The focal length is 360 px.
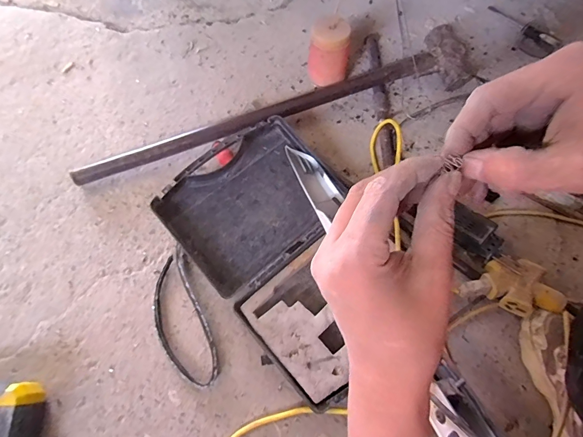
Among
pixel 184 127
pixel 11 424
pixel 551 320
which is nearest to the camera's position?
pixel 11 424

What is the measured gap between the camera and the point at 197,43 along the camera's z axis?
0.90 metres

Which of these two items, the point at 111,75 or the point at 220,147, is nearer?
the point at 220,147

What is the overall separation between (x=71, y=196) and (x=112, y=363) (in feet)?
1.14

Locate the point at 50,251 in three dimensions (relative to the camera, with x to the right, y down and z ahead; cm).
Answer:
(-45.2, 6.2, 68.1)

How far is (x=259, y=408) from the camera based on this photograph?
0.57m

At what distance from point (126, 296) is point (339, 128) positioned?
54.5 cm

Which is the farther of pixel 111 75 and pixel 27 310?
pixel 111 75

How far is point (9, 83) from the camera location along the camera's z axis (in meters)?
0.84

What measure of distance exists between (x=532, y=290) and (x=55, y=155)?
93.6cm

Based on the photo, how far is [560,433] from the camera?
533 millimetres

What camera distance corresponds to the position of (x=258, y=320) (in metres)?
0.58

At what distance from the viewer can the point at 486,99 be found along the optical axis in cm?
20.0

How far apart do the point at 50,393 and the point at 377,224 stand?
64.4 centimetres

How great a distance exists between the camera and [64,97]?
829 millimetres

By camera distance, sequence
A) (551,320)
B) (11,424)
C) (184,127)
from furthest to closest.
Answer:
(184,127) > (551,320) > (11,424)

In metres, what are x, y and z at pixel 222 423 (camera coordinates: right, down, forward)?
(-0.106, 0.317, 0.559)

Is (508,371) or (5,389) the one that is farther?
(508,371)

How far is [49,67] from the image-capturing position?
2.829 feet

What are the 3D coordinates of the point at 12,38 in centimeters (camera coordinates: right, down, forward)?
(-69.0, -44.6, 89.6)

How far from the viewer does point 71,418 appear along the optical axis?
0.57 m

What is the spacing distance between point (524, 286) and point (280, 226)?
412 millimetres

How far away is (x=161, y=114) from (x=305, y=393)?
2.105 feet
